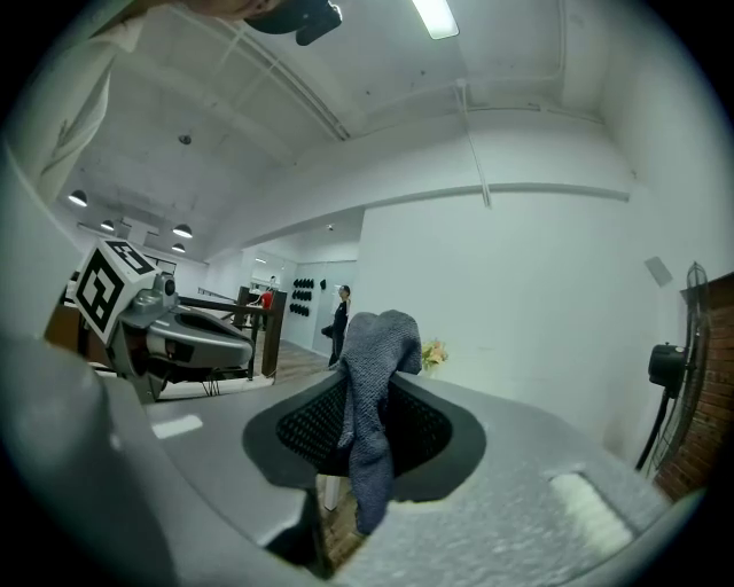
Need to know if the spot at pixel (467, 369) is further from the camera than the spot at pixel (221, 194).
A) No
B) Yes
A) No
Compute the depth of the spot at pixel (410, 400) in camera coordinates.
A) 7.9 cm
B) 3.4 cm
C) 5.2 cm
A) 7.9 cm
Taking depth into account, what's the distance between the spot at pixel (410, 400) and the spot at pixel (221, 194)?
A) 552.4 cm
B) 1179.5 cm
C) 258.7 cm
A) 552.4 cm
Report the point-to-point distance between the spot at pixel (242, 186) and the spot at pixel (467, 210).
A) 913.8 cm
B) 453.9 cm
B) 453.9 cm
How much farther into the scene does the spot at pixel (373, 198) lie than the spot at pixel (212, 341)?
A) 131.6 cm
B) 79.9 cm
A) 131.6 cm
